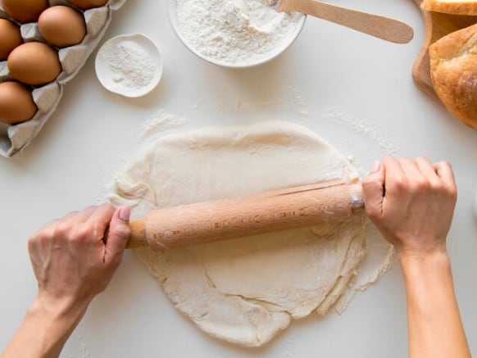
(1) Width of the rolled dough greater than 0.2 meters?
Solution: yep
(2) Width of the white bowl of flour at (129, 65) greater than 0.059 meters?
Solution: yep
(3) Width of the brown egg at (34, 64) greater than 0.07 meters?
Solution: nope
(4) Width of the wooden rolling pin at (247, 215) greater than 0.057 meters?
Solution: nope
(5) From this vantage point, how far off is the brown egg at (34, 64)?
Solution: 0.698 meters
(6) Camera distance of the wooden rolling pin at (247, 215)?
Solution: 0.698 meters
